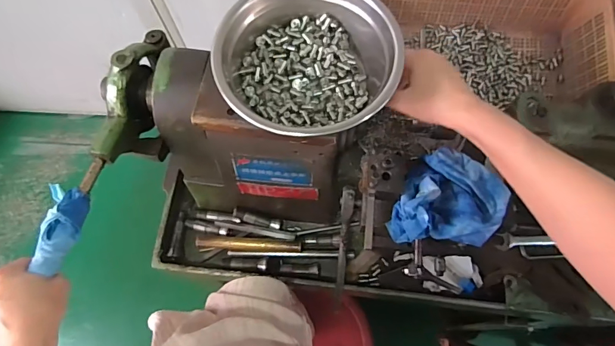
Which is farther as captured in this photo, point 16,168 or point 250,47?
point 16,168

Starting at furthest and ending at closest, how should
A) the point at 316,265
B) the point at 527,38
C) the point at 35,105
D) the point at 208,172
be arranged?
the point at 35,105 > the point at 527,38 > the point at 316,265 > the point at 208,172

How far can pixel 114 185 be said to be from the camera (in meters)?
1.502

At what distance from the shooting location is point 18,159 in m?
1.518

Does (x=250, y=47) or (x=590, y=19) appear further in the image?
(x=590, y=19)

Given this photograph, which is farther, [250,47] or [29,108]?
[29,108]

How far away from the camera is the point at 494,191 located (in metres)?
0.434

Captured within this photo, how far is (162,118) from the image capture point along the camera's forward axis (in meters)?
0.457

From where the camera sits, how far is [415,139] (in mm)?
526

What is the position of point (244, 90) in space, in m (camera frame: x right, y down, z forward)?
(-0.063, -0.082, 0.406)

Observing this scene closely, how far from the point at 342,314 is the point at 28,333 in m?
0.649

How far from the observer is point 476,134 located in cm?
36.4

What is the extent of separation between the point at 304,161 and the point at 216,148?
10.5 centimetres

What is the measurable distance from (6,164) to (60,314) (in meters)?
1.439

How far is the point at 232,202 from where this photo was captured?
655 mm

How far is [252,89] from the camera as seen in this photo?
40.8 centimetres

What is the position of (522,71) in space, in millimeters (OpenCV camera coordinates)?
(377, -178, 715)

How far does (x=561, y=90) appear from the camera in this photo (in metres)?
0.713

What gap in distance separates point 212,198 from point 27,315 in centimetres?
32.0

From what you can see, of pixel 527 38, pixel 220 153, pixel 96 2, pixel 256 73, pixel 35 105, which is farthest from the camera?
pixel 35 105

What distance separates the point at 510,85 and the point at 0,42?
1585mm

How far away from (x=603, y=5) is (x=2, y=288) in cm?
88.2

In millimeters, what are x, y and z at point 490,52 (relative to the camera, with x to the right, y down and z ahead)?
(320, -210, 716)
